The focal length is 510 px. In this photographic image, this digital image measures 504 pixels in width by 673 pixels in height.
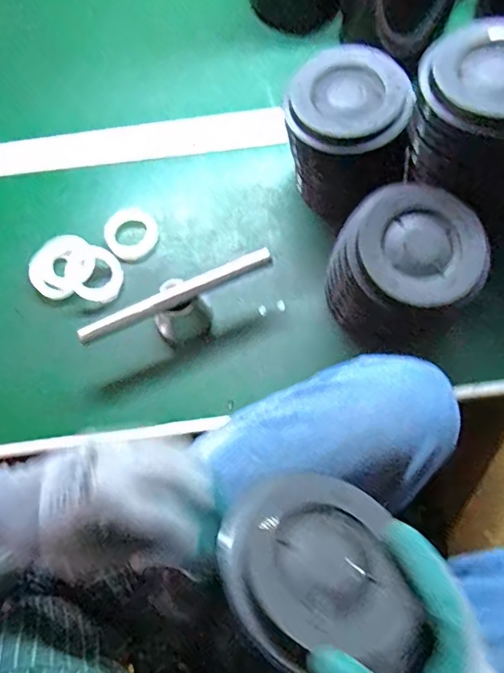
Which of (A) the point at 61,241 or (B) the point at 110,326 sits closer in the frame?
(B) the point at 110,326

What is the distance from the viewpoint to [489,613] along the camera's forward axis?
368mm

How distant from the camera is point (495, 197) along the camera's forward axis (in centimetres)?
54.0

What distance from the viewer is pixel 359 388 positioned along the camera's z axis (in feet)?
1.337

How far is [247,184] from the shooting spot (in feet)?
1.977

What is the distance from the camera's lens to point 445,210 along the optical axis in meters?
0.452

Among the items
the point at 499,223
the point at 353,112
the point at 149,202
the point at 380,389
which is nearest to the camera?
the point at 380,389

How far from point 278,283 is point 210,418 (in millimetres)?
167

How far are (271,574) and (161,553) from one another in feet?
0.464

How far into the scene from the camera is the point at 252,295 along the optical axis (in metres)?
0.564

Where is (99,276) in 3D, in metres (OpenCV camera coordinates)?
(-0.170, -0.067, 0.570)

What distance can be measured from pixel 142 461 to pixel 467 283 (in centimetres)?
30.1

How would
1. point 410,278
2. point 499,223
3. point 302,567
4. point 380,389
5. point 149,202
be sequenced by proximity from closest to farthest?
point 302,567
point 380,389
point 410,278
point 499,223
point 149,202

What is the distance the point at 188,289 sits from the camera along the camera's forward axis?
0.501 meters

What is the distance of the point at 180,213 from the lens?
1.950 ft

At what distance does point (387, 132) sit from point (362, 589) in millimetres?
394

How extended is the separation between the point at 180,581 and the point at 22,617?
0.118m

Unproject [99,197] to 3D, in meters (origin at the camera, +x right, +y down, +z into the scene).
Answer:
(-0.194, -0.175, 0.648)

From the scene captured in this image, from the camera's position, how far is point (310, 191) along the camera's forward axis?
0.585 metres

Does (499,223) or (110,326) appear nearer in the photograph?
(110,326)

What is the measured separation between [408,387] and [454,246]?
138 mm

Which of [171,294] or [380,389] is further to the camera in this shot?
[171,294]

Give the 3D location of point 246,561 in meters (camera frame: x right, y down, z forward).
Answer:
(-0.003, 0.132, 0.300)
